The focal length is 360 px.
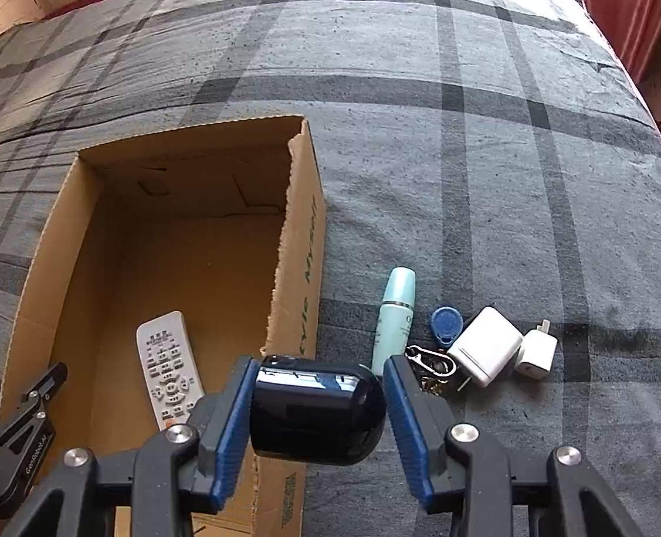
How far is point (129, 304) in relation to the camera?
12.06 inches

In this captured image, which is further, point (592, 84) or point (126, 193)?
point (592, 84)

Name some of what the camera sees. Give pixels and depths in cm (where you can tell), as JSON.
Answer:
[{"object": "white charger", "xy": [484, 346], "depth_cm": 24.7}, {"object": "mint tube", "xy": [393, 317], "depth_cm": 26.3}, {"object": "remote", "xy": [168, 369], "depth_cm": 25.3}, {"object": "key ring", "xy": [429, 363]}, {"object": "glossy dark rounded case", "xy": [318, 413], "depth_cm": 9.9}, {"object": "small white plug", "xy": [538, 348], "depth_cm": 24.1}]

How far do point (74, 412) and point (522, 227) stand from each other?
44.5 centimetres

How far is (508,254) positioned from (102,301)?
0.38 m

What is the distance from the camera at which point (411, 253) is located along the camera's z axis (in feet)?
0.99

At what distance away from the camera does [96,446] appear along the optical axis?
0.25 meters

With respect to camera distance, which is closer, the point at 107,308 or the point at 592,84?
the point at 107,308

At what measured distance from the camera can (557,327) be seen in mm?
263

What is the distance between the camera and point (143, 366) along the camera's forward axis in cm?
25.8

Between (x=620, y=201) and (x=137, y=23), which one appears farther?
(x=137, y=23)

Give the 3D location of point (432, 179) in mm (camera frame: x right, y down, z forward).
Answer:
(99, -86, 335)

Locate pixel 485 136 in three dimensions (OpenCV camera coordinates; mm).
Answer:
(173, -147, 356)

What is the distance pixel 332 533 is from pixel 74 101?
74.3 cm

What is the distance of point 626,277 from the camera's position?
269 millimetres

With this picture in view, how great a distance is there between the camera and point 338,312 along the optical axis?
0.947ft

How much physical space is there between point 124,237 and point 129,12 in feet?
2.26

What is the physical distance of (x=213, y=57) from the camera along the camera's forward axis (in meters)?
0.47
